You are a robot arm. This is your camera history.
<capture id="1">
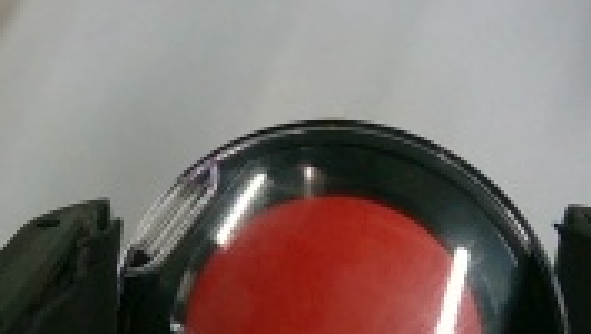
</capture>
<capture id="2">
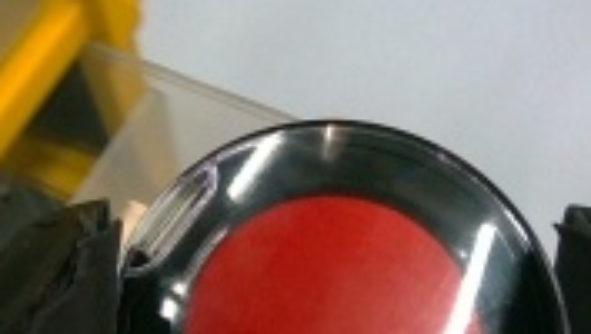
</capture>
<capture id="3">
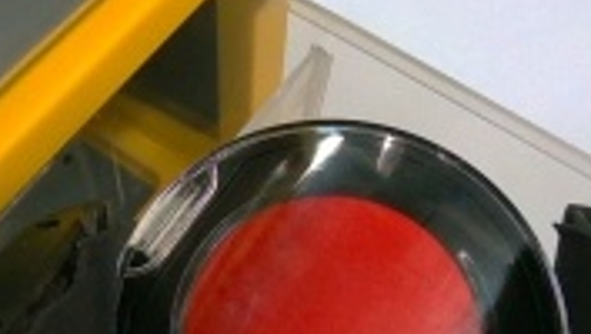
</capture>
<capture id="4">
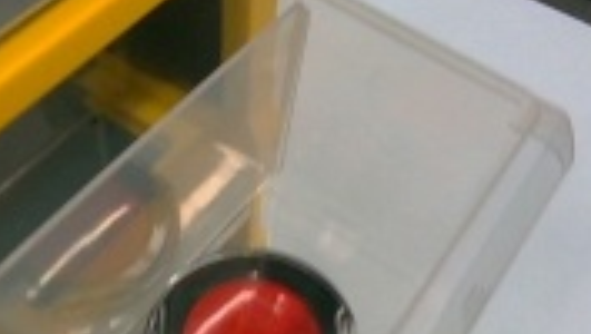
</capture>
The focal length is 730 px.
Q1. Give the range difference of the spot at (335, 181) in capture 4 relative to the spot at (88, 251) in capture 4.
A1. 3.0 inches

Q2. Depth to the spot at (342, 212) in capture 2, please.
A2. 3.5 inches

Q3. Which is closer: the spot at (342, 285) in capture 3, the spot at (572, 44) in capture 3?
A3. The spot at (342, 285) in capture 3

